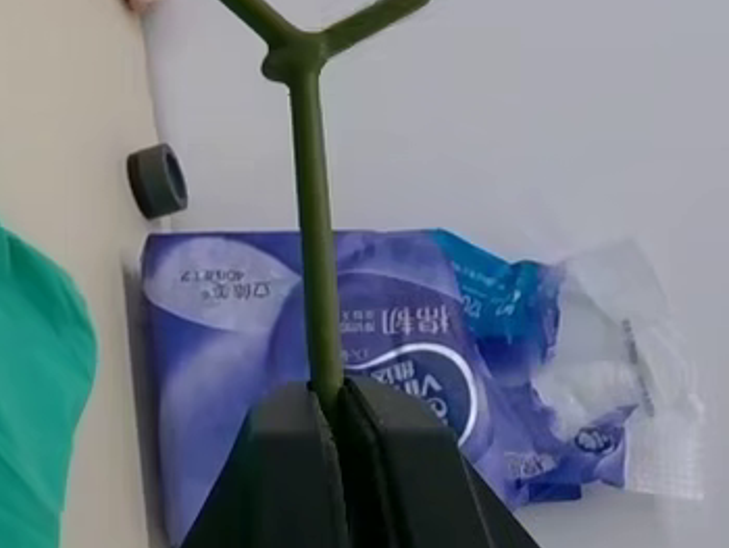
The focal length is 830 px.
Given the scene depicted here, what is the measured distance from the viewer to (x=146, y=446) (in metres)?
0.562

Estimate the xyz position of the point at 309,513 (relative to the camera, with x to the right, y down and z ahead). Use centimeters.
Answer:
(-0.5, 2.0, 6.7)

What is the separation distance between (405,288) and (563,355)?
150 millimetres

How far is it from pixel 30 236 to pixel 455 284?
13.39 inches

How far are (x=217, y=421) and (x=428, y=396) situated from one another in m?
0.157

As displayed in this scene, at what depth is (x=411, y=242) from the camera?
0.670 meters

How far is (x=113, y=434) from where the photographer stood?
51.6 cm

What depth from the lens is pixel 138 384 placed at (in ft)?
1.903

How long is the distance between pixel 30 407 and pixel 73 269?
153 mm

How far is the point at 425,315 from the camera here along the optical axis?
0.642 meters

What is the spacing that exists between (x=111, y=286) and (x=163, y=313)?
43mm

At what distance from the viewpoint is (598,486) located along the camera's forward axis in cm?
64.7

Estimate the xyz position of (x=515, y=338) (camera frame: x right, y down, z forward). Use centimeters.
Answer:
(12.1, 5.4, 68.9)

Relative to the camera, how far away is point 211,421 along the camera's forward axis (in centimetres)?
55.4

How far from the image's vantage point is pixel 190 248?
61.2cm

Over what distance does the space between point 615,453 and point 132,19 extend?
0.619 meters

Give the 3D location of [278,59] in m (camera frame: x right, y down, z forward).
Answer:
(-0.011, -0.028, 0.107)

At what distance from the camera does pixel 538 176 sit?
77.6 cm
